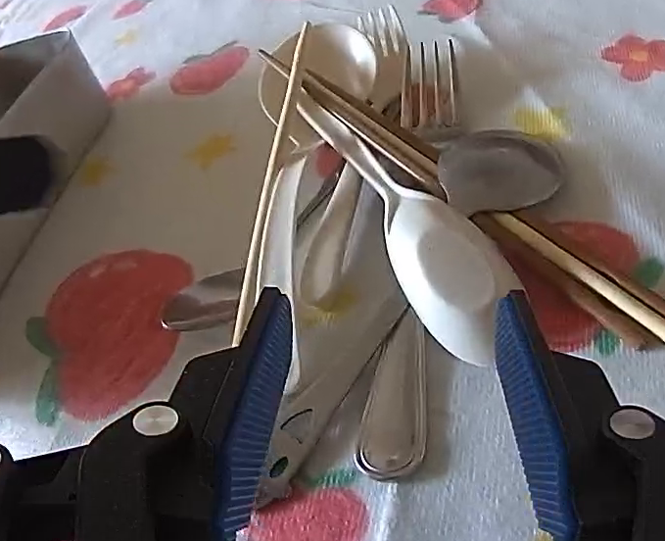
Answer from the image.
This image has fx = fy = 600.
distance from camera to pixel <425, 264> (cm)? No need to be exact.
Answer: 17 centimetres
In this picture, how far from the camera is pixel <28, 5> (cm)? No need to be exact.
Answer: 58 centimetres
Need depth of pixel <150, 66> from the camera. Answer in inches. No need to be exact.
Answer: 14 inches
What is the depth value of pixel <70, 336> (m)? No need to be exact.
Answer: 0.23 metres
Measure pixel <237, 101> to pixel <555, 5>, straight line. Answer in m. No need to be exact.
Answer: 0.17 metres
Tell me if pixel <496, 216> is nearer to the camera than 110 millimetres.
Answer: No
